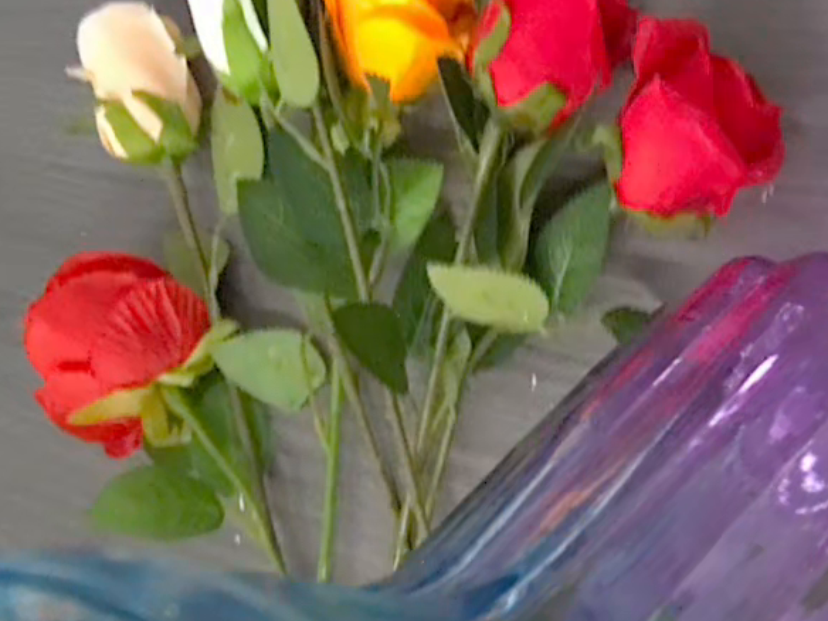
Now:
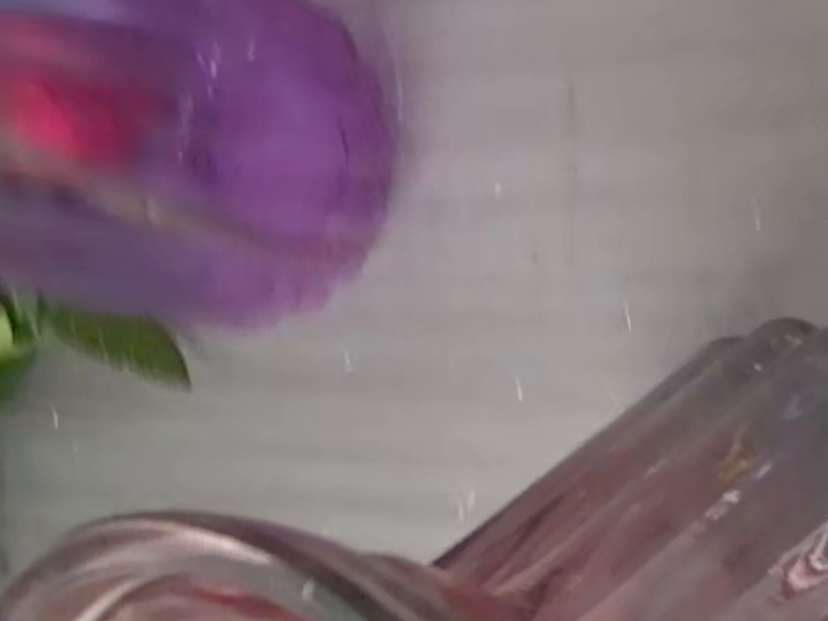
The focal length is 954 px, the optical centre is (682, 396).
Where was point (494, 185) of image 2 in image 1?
out of view
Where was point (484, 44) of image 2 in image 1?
out of view
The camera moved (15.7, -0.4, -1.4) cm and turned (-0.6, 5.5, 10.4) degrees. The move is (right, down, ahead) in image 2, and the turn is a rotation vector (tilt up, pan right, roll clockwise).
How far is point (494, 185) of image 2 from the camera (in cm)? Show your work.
In image 1: out of view, so can't triangulate
Depth ≈ 31.6 cm
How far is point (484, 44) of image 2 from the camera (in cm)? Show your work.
In image 1: out of view, so can't triangulate
Depth ≈ 31.3 cm
